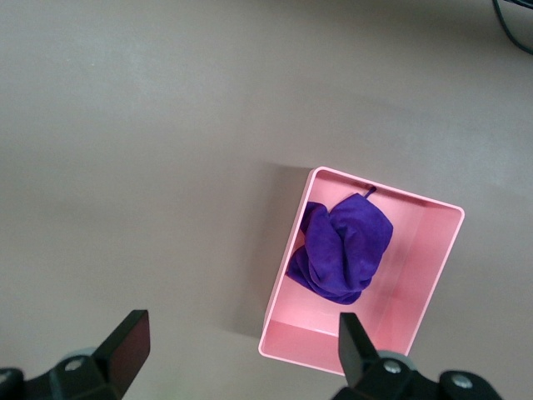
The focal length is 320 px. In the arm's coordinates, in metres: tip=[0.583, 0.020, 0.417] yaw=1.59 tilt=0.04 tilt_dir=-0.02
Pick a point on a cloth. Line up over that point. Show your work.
Cloth: pixel (341, 250)
Spot straight below the gripper: (260, 199)
Gap right in the image ~ 0.139 m
Gap up in the image ~ -0.087 m
Image right, in the arm's axes = (cos(yaw), sin(yaw)) = (cos(1.59), sin(1.59)) = (-0.019, 1.000)
Image up, in the arm's axes = (-sin(yaw), cos(yaw)) = (-1.000, -0.019)
Move = gap right * image right + gap up * image up = 0.139 * (-0.019, 1.000) + (-0.087) * (-1.000, -0.019) = (0.084, 0.141) m
Target = tip + move = (0.583, 0.020) + (0.084, 0.141) = (0.667, 0.161) m
Distance to move = sqrt(0.084**2 + 0.141**2) = 0.164 m
Lined up to begin with (within 0.02 m)? 0.164 >= 0.02, so no
